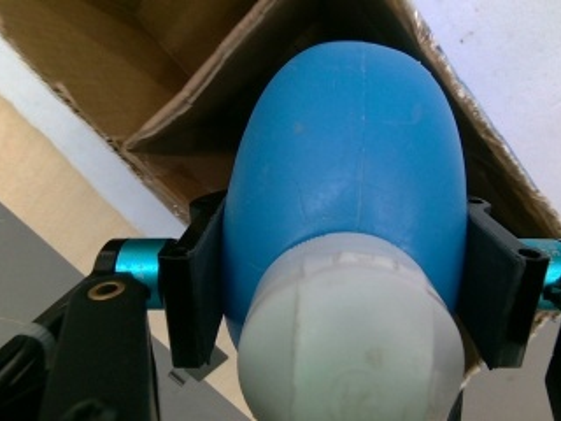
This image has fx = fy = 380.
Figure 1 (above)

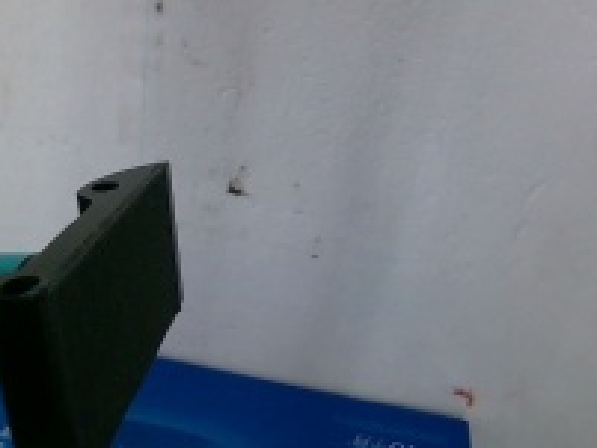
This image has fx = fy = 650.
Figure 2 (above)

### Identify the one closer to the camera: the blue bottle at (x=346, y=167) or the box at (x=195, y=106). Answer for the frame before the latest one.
Of the blue bottle at (x=346, y=167) and the box at (x=195, y=106), the camera is closer to the blue bottle.

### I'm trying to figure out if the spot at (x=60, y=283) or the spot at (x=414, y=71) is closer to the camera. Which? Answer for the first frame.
Between the spot at (x=60, y=283) and the spot at (x=414, y=71), the one more in the foreground is the spot at (x=414, y=71).

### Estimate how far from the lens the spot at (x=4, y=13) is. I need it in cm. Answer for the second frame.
The depth of the spot at (x=4, y=13) is 25 cm.

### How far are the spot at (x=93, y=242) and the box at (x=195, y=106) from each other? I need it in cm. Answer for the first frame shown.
Measured in 3D, the distance from the spot at (x=93, y=242) to the box at (x=195, y=106) is 28 cm.

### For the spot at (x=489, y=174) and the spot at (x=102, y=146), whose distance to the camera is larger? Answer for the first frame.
Of the two, the spot at (x=489, y=174) and the spot at (x=102, y=146), the farther is the spot at (x=102, y=146).

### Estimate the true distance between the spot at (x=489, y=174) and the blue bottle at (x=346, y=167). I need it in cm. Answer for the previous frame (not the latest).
The Euclidean distance from the spot at (x=489, y=174) to the blue bottle at (x=346, y=167) measures 9 cm.

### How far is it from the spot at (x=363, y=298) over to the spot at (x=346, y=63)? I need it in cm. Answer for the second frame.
Going straight from the spot at (x=363, y=298) to the spot at (x=346, y=63) covers 10 cm.

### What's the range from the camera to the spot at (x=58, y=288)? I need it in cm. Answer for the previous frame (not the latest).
The spot at (x=58, y=288) has a depth from the camera of 133 cm.

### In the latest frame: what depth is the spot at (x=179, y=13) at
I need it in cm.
Looking through the camera, the spot at (x=179, y=13) is about 24 cm away.

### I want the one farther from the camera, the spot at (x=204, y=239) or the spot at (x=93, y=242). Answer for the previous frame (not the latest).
Between the spot at (x=204, y=239) and the spot at (x=93, y=242), the object deeper in the scene is the spot at (x=93, y=242).

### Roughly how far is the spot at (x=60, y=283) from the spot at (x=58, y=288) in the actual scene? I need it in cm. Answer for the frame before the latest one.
As the crow flies, the spot at (x=60, y=283) to the spot at (x=58, y=288) is 2 cm.

